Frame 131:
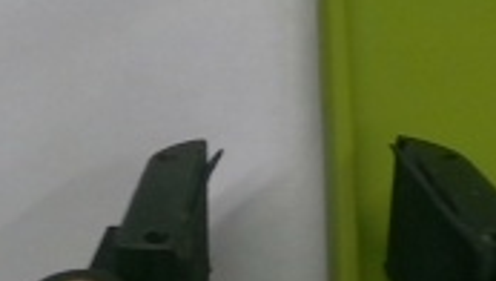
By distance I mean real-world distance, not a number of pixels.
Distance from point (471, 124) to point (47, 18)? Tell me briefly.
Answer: Point (47, 18) and point (471, 124) are 92 millimeters apart.
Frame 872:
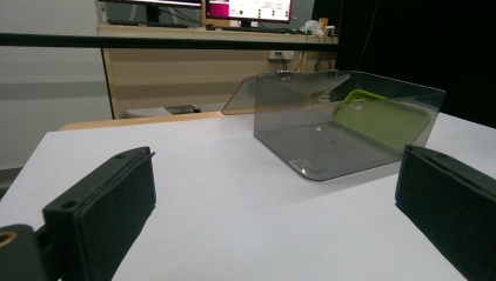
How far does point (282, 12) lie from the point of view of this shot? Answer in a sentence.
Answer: From the viewpoint of this photo, point (282, 12) is 1785 millimeters away.
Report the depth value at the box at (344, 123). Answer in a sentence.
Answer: From the lens, the box at (344, 123) is about 284 millimeters away.
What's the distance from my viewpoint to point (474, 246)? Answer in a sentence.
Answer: Relative to the camera, point (474, 246) sits at a depth of 65 millimeters.
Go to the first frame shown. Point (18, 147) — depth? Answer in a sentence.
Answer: As far as I can tell, point (18, 147) is 122 millimeters from the camera.
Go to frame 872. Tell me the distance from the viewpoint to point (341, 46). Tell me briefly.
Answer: The depth of point (341, 46) is 1446 millimeters.
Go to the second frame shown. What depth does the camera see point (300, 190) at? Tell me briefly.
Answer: The z-distance from the camera to point (300, 190) is 288 millimeters.
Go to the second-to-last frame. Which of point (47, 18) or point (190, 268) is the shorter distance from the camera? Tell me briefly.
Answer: Depth-wise, of point (47, 18) and point (190, 268), the nearer is point (190, 268).
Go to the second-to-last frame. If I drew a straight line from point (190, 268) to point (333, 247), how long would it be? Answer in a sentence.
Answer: A string stretched from point (190, 268) to point (333, 247) would measure 43 millimeters.
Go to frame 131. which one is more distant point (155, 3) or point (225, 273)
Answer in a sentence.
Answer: Seen from the camera, of point (155, 3) and point (225, 273) the further one is point (155, 3).
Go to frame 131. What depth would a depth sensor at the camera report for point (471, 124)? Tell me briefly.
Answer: Along the camera's viewing axis, point (471, 124) is 126 millimeters out.
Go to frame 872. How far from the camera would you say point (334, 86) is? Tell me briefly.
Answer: Point (334, 86) is at a depth of 478 millimeters.
